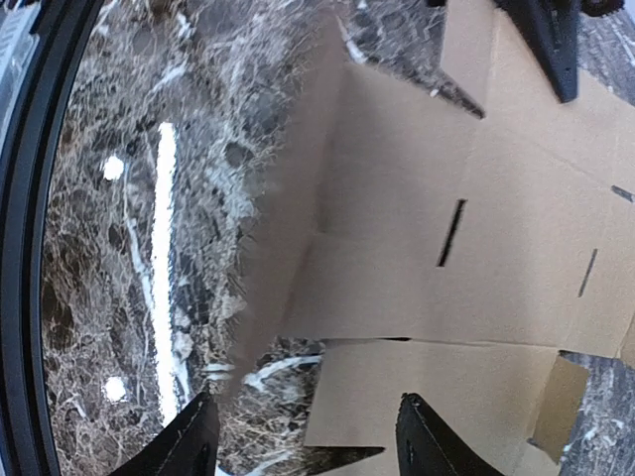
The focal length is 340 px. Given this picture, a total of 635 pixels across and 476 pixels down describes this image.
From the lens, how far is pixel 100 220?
6.88 inches

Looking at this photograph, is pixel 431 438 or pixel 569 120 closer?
pixel 431 438

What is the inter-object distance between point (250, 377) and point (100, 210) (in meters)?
0.13

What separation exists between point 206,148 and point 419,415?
0.564 ft

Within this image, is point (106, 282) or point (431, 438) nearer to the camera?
point (431, 438)

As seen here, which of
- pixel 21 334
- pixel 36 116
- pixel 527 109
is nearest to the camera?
pixel 527 109

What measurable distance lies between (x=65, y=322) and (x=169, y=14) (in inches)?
9.02

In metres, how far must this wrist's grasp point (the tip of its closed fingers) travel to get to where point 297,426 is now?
0.08

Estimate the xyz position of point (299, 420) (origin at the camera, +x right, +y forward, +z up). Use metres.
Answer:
(-0.005, 0.163, -0.097)

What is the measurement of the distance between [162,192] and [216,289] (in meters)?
0.06

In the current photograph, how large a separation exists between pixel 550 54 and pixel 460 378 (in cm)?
17.0

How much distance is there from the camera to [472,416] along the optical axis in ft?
0.53

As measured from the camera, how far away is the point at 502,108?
120 mm

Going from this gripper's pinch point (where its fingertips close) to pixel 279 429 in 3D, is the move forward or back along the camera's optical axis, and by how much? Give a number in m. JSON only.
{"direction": "forward", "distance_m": 0.068}

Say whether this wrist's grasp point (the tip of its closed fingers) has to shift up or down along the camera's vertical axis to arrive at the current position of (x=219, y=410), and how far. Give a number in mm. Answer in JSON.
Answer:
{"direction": "down", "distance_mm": 39}

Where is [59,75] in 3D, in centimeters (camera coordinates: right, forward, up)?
(-19.0, 19.1, 12.4)

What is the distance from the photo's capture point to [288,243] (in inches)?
7.04

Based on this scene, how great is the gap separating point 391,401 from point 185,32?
27.2cm

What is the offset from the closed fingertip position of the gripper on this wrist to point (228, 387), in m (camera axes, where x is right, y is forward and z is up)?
(-0.042, 0.070, -0.026)

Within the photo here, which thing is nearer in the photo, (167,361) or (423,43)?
(167,361)

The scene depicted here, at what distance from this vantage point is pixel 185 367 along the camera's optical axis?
0.16m

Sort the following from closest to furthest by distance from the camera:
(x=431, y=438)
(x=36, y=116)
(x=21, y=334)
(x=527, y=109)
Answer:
(x=431, y=438), (x=527, y=109), (x=21, y=334), (x=36, y=116)

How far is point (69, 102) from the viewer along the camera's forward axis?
18.8 centimetres

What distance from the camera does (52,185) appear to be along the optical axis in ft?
0.58

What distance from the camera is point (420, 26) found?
0.22m

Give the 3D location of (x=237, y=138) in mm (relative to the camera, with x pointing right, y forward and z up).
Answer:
(-41, 190, 59)

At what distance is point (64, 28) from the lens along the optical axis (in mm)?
199
